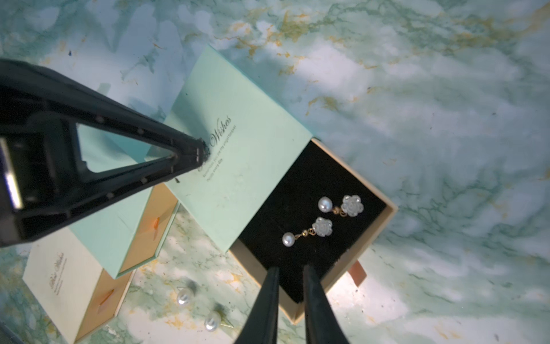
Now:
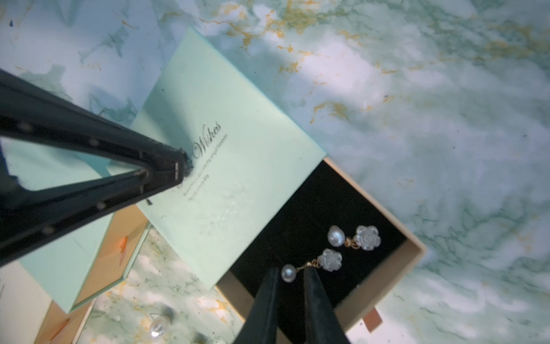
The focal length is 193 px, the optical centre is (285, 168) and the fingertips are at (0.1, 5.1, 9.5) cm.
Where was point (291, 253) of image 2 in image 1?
[291, 223]
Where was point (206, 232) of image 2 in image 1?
[221, 205]
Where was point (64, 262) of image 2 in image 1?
[111, 235]
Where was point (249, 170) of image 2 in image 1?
[253, 153]
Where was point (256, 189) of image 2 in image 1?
[259, 167]
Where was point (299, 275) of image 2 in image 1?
[297, 242]
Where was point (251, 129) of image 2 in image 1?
[254, 120]
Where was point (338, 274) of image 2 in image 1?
[329, 238]
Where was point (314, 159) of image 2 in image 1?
[303, 140]
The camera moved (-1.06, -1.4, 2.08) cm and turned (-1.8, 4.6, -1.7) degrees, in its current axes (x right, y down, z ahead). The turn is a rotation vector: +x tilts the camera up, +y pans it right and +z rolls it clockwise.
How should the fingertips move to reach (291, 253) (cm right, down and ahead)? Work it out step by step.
Match in image 1: (291, 223)
Lens distortion: small
Without the rotation = (291, 223) rotated by (1.8, -4.6, 1.7) degrees = (274, 216)
Parallax in y = 216 − 253 = -37 px
Pixels from centre = 216 − 168 = 48 px
Depth = (focal length × move down − pixels from centre × move ahead) ÷ parallax = (193 × (-1.4) − 48 × 2.08) ÷ (-37) = (-270.2 − 99.84) ÷ (-37) = -370.04 ÷ (-37) = 10.0 cm
Right of the camera ≈ 0.3 cm
Down from the camera ≈ 4.1 cm
From the fingertips = (right, down, depth) − fingertips = (0.3, 4.1, 10.0) − (0.1, 5.1, 9.5) = (0.2, -1.0, 0.5) cm
Is that point where the fingertips would close? maybe
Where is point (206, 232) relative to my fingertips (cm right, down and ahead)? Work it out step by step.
Match in image 1: (221, 205)
Lens distortion: small
Without the rotation = (221, 205) rotated by (1.8, -4.6, 1.7) degrees = (203, 198)
Parallax in y = 198 − 232 = -34 px
Pixels from centre = 198 − 168 = 30 px
Depth = (focal length × move down − pixels from centre × move ahead) ÷ parallax = (193 × (-1.4) − 30 × 2.08) ÷ (-34) = (-270.2 − 62.4) ÷ (-34) = -332.6 ÷ (-34) = 9.8 cm
Right of the camera ≈ -4.0 cm
Down from the camera ≈ 3.0 cm
From the fingertips = (right, down, depth) − fingertips = (-4.0, 3.0, 9.8) − (0.1, 5.1, 9.5) = (-4.1, -2.1, 0.3) cm
Is that point where the fingertips would close? maybe
